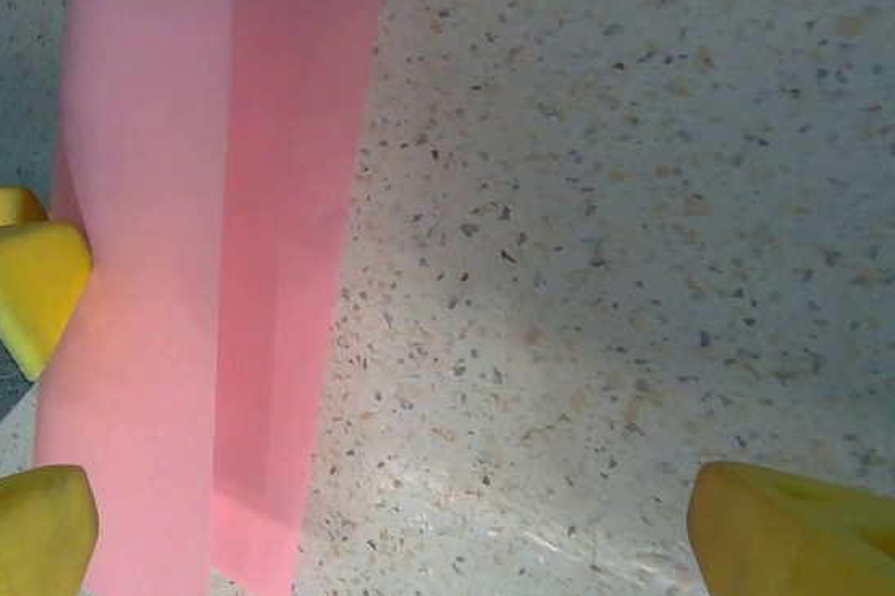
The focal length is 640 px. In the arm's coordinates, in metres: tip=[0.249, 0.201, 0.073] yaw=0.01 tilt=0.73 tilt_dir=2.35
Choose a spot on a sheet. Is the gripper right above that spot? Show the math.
Sheet: pixel (184, 272)
Going straight down, the gripper lands at: (534, 417)
Offset right in the picture ≈ -0.081 m
Offset up in the picture ≈ 0.036 m
Picture right, in the arm's axes = (cos(yaw), sin(yaw)) = (cos(0.01), sin(0.01)) = (1.000, 0.010)
Picture up, in the arm's axes = (-sin(yaw), cos(yaw)) = (-0.010, 1.000)
Move = offset right × picture right + offset up × picture up = -0.081 × (1.000, 0.010) + 0.036 × (-0.010, 1.000) = (-0.081, 0.035) m
Target = tip + move = (0.249, 0.201) + (-0.081, 0.035) = (0.168, 0.236) m
Length of the move = √((-0.081)² + 0.035²) = 0.088 m
Lined up (within 0.02 m)? 0.088 ≥ 0.02, so no
